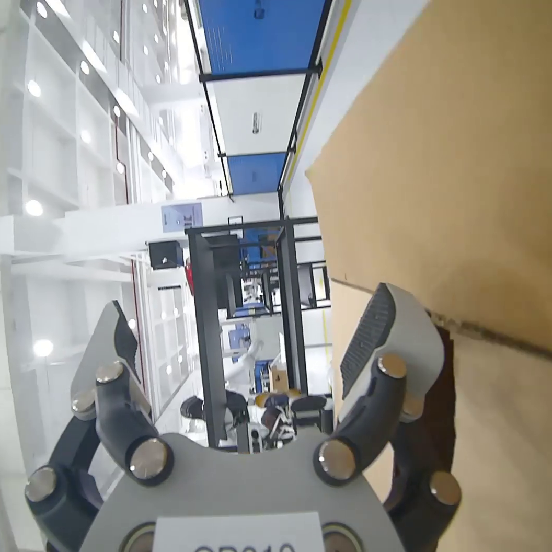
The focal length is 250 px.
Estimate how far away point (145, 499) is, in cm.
5.4
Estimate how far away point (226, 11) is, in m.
1.745
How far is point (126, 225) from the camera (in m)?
4.144
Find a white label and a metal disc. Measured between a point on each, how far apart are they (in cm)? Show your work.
White label: at (280, 531), depth ≈ 4.9 cm
Metal disc: at (336, 457), depth ≈ 5.7 cm
Gap across the image ≈ 1.6 cm
Depth gap = 5.7 − 4.9 = 0.8 cm
Total distance = √(gap across the image² + depth gap²) = √(1.6² + 0.8²) = 1.8 cm
